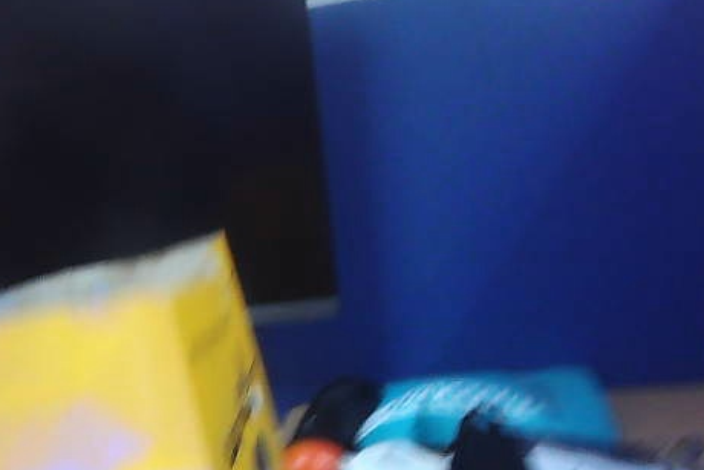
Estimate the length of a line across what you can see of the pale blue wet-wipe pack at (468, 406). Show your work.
True span ≈ 20.3 cm
Edges: (379, 405), (610, 409)
Span in the image = sqrt((610 - 379)^2 + (409 - 405)^2) = 231 px
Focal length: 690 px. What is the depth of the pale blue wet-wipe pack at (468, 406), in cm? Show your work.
Distance from the camera = focal length * true span / span in the image = 690 * 20.3 / 231 = 60.6 cm
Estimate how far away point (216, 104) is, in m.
0.58
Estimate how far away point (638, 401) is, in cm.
69.2
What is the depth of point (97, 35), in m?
0.57
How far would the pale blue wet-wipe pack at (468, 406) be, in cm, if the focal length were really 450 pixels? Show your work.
Distance from the camera = focal length * true span / span in the image = 450 * 20.3 / 231 = 39.5 cm
